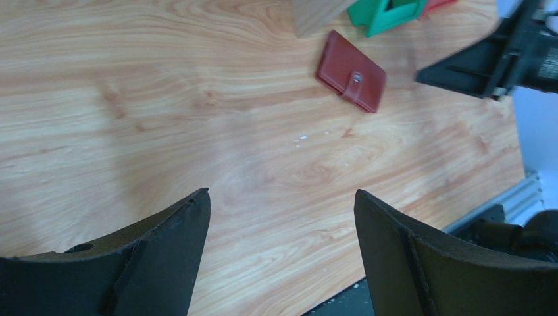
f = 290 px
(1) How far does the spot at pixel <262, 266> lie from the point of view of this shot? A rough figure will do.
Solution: 326 mm
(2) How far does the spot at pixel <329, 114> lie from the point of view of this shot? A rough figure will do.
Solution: 384 mm
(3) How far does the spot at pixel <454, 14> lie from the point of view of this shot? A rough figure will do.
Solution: 542 mm
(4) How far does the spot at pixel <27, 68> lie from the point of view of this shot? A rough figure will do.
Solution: 232 mm
